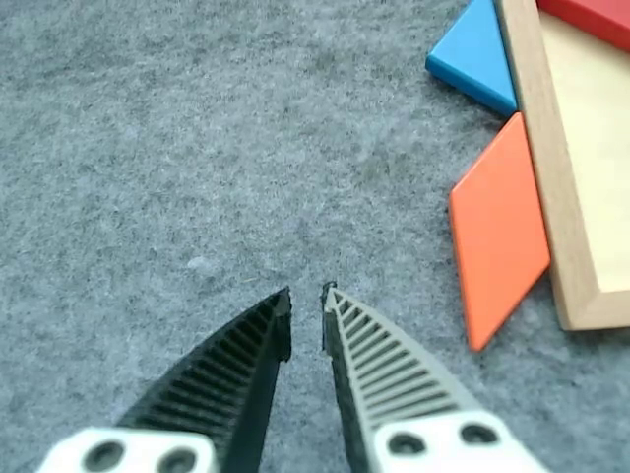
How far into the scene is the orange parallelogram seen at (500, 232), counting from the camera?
About 133 millimeters.
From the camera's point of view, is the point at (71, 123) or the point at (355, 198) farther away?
The point at (71, 123).
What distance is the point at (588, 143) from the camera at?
About 140 millimeters.
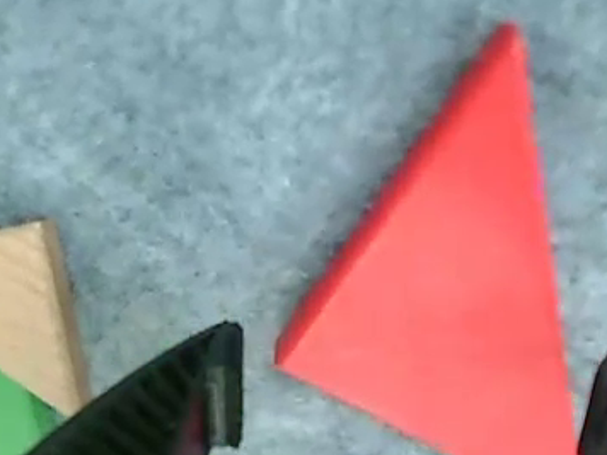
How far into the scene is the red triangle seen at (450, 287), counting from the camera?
About 128 millimeters.
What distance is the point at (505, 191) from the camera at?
About 119 millimeters.
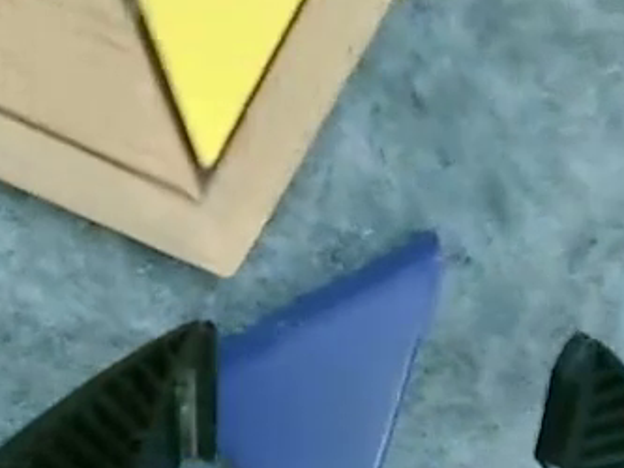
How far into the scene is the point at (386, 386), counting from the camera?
About 131 millimeters.
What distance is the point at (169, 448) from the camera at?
About 107 millimeters.
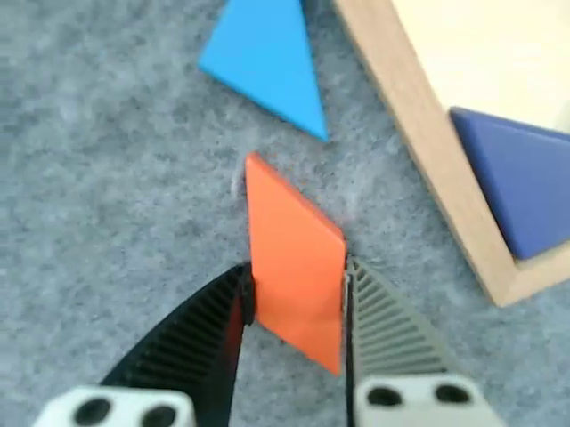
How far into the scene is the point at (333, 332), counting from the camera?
About 128 millimeters.
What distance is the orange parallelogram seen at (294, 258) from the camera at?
About 121 millimeters.
